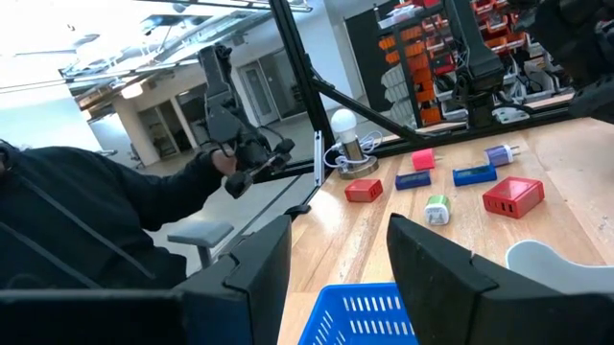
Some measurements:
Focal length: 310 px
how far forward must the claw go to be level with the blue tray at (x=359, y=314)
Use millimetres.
approx. 128 millimetres
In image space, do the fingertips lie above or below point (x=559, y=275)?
above
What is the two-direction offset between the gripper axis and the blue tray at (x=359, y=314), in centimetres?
right 3.6 centimetres, down 16.7 centimetres
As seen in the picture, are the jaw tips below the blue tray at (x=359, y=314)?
no
